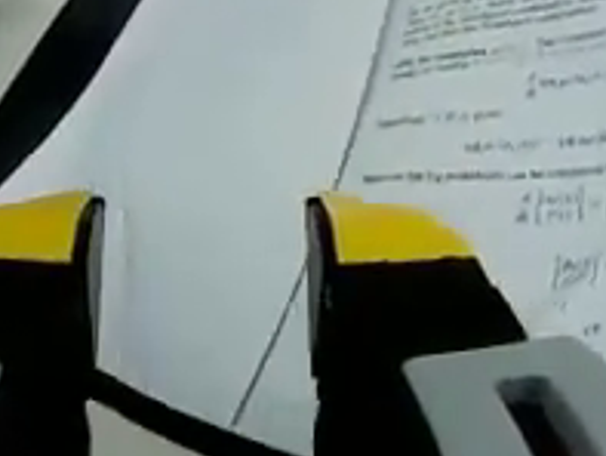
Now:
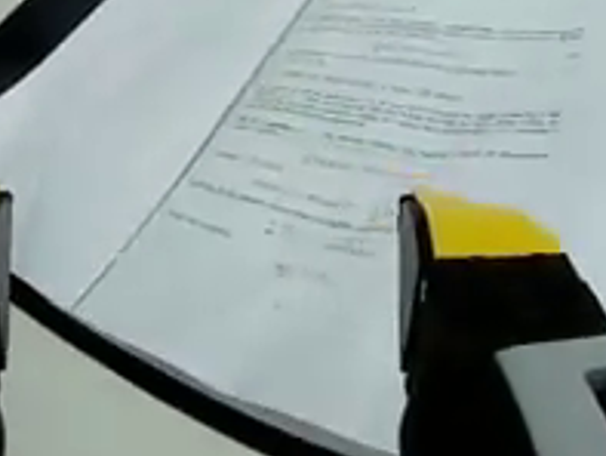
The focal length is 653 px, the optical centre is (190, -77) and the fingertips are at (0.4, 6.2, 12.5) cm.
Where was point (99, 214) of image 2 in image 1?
[236, 248]
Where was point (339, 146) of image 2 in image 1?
[575, 50]
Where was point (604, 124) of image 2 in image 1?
out of view
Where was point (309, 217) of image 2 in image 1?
[578, 172]
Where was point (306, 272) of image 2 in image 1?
out of view
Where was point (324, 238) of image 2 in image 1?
out of view
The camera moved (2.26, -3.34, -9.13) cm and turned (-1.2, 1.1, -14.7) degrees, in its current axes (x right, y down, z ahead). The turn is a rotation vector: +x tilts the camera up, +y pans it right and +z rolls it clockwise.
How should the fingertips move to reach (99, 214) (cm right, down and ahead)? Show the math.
Same point in image 1: (236, 248)
Lens distortion: too large to triangulate
Depth by eye ≈ 25.4 cm
Right of the camera ≈ -3.8 cm
Down from the camera ≈ 12.2 cm
Offset = (right, down, depth) - fingertips = (-3.8, 12.2, 25.4) - (0.4, 6.2, 12.5) = (-4.2, 6.0, 12.9) cm
Between the fingers? no
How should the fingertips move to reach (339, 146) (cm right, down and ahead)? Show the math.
Same point in image 1: (575, 50)
Lens distortion: too large to triangulate
Depth by eye ≈ 22.7 cm
Right of the camera ≈ 5.5 cm
Down from the camera ≈ 8.2 cm
Offset = (right, down, depth) - fingertips = (5.5, 8.2, 22.7) - (0.4, 6.2, 12.5) = (5.1, 2.0, 10.2) cm
Between the fingers? no
